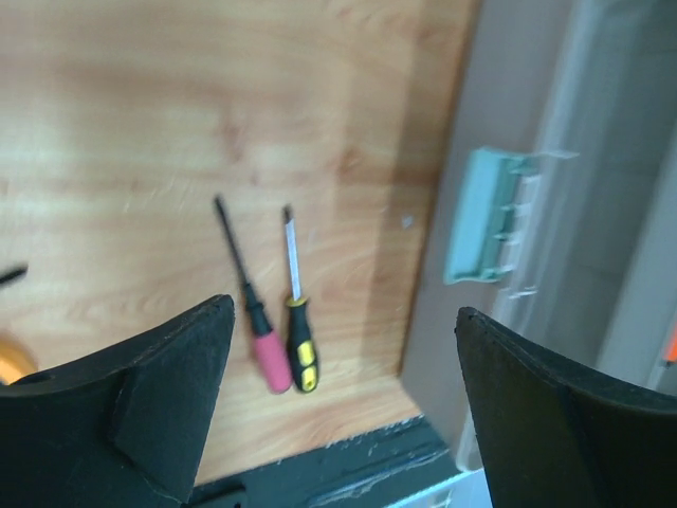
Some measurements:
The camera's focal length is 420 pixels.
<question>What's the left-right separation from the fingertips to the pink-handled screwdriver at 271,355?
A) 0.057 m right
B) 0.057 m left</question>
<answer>B</answer>
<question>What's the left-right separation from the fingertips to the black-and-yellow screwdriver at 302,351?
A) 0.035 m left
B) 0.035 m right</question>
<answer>A</answer>
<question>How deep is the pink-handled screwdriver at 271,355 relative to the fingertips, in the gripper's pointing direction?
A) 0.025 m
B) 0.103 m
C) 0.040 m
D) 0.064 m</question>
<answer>D</answer>
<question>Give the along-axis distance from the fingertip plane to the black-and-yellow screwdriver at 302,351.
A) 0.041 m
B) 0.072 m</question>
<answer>B</answer>
